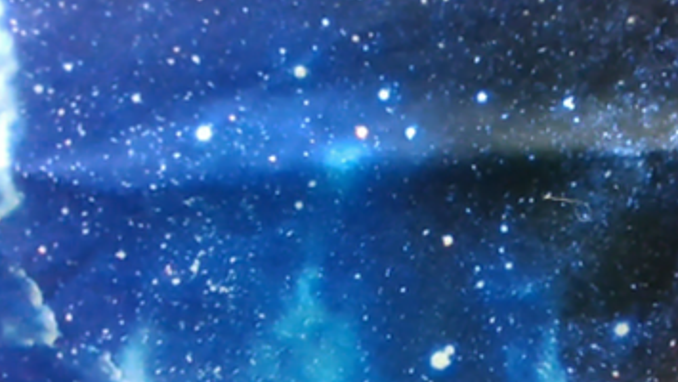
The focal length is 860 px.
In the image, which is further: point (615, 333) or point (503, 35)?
point (615, 333)

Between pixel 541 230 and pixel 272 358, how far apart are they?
4.14 inches

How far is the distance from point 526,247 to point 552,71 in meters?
0.061

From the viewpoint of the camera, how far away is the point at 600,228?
12.15 inches

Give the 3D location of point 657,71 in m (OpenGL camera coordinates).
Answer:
(0.105, 0.040, -0.296)

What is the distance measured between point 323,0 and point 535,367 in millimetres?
148

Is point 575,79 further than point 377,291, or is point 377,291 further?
point 377,291

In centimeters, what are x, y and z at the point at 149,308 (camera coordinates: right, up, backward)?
(-6.4, -4.0, -32.5)

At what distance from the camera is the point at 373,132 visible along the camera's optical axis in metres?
0.305

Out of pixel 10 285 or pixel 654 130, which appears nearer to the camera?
pixel 654 130

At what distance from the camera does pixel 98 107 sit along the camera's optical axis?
1.007 feet

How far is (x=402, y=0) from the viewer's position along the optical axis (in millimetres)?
295

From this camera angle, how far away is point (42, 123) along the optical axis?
1.013 ft

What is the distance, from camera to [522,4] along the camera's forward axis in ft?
0.962

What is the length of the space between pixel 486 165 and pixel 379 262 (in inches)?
1.99

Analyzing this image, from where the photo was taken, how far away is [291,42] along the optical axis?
299mm

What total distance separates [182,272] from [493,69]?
126mm

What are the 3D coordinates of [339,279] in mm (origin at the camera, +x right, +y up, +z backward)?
(0, -31, -320)

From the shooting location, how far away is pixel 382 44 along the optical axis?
0.979 ft

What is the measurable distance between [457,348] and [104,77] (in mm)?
149

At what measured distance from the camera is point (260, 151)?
308 millimetres
